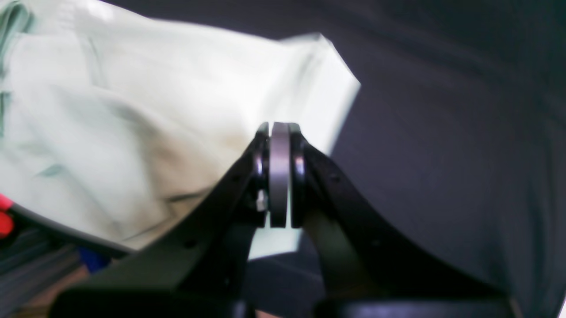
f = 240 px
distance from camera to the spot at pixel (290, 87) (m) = 0.212
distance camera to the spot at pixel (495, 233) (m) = 0.229
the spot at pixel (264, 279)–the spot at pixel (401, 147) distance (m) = 0.176
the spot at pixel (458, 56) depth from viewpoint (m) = 0.220
